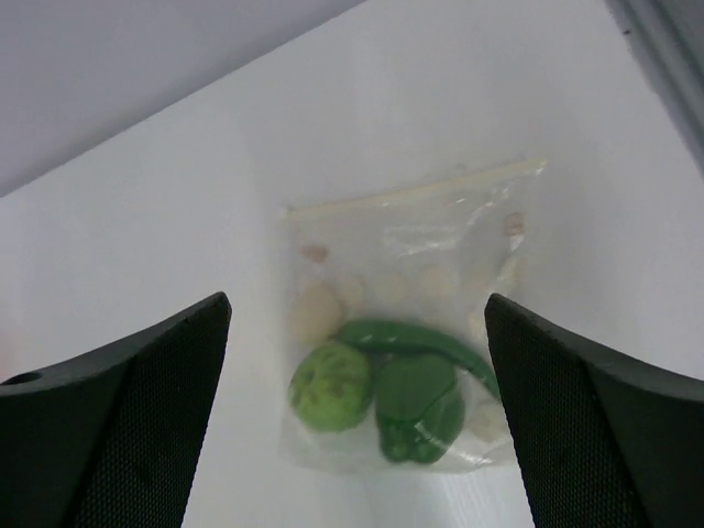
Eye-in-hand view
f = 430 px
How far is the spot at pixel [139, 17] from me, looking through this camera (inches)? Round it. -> 16in.
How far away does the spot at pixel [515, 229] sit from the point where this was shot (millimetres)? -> 413mm.
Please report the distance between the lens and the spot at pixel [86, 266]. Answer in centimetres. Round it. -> 56cm.
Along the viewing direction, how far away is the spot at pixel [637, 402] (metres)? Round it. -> 0.07m.
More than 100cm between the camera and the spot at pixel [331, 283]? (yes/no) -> No.
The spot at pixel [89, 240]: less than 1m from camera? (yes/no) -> Yes.
